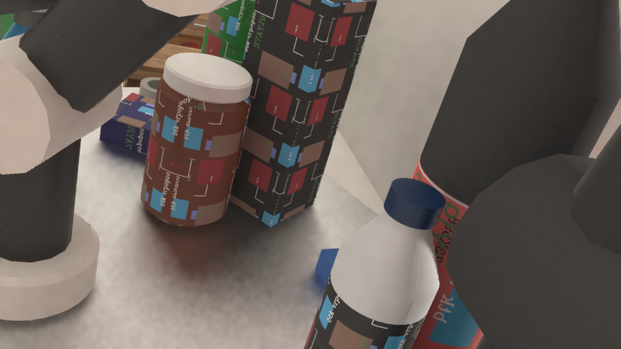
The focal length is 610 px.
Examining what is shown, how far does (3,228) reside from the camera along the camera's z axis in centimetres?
36.8

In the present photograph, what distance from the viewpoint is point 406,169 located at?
606mm

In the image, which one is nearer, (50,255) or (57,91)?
(57,91)

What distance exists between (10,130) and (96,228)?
0.17 meters

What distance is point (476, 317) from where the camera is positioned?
0.29 meters

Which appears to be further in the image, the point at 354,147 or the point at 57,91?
the point at 354,147

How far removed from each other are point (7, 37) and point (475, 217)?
398 mm

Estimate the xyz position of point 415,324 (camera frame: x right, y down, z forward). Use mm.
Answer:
(57, 82, 332)

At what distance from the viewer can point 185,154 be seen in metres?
0.48

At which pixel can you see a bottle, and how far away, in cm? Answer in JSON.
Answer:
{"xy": [383, 275], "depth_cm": 31.6}

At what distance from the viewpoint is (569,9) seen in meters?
0.30

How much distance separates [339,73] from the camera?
51.7 centimetres

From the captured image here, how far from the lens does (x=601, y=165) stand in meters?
0.25

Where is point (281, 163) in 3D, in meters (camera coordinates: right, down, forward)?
(-0.025, -0.009, 0.523)

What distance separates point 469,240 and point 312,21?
24.8 cm

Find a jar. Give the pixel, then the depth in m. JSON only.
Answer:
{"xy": [195, 138], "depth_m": 0.470}

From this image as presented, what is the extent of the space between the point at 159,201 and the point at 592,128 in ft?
1.09

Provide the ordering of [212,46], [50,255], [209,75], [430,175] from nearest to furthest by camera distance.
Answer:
1. [430,175]
2. [50,255]
3. [209,75]
4. [212,46]

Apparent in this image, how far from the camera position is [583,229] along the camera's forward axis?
24.5 centimetres
